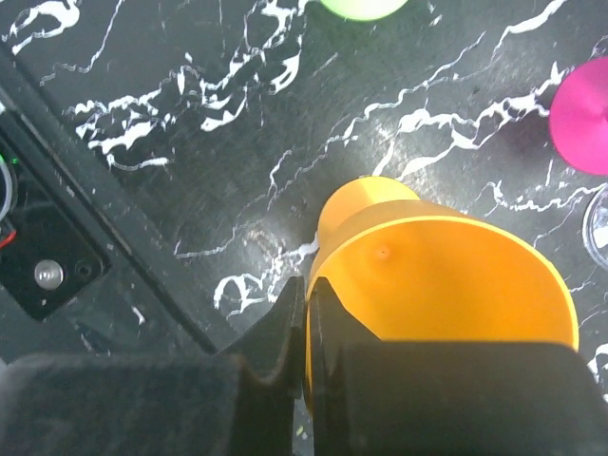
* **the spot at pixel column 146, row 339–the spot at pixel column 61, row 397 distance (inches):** 11.5
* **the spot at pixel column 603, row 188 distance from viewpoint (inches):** 10.6
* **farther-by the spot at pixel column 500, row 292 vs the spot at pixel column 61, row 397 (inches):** 4.0
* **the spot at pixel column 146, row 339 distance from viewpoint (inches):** 11.8
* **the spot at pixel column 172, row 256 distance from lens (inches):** 11.4
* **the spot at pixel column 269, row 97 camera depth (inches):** 10.7
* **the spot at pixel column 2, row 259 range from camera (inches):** 11.5
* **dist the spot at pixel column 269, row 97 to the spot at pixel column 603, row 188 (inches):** 9.1
